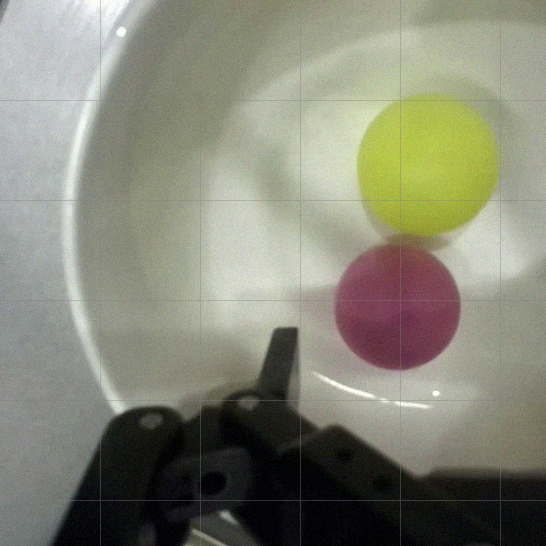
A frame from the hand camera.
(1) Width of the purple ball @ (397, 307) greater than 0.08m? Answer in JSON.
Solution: {"value": false}
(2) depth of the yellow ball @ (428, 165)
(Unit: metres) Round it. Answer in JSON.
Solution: {"value_m": 0.14}
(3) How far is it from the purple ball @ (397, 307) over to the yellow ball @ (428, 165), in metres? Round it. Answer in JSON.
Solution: {"value_m": 0.05}
